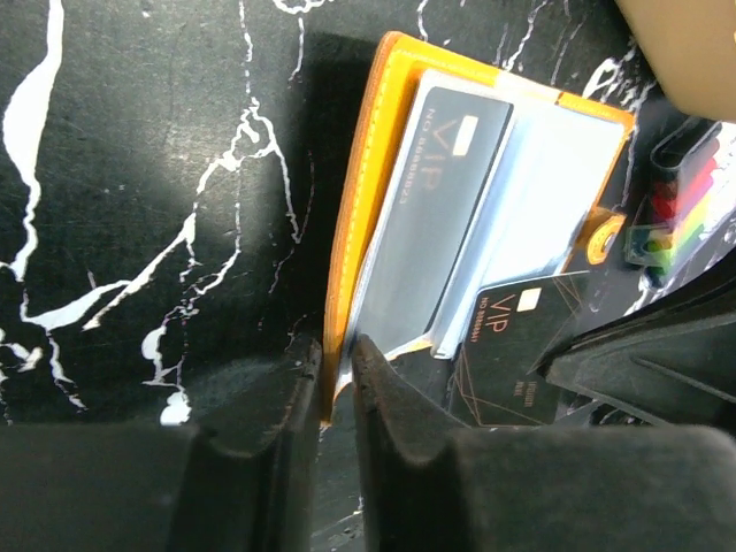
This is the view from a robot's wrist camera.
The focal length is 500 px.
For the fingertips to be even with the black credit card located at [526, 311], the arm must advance 4.4 centimetres.
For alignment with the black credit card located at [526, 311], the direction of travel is right.
